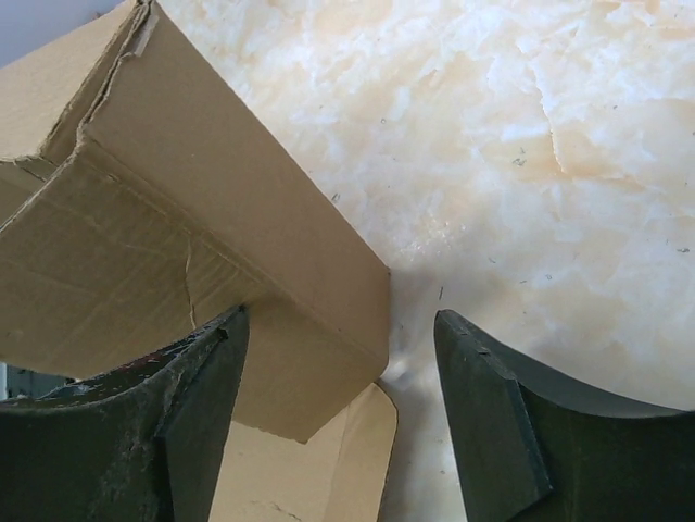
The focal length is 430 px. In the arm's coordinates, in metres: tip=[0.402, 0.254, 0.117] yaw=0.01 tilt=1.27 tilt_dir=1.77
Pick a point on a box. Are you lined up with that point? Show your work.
Box: pixel (155, 209)
Going straight down, the gripper lands at: (435, 355)
Error right in the picture ≈ -0.017 m
Error up in the picture ≈ 0.020 m
Picture right, in the arm's axes = (cos(yaw), sin(yaw)) = (cos(0.01), sin(0.01)) = (1.000, 0.010)
Picture up, in the arm's axes = (-sin(yaw), cos(yaw)) = (-0.010, 1.000)
Move = error right * picture right + error up * picture up = -0.017 * (1.000, 0.010) + 0.020 * (-0.010, 1.000) = (-0.017, 0.020) m
New position = tip + move = (0.402, 0.254) + (-0.017, 0.020) = (0.385, 0.274) m
Distance to move = sqrt((-0.017)^2 + 0.020^2) = 0.026 m
Lined up (within 0.02 m)? 0.026 >= 0.02, so no
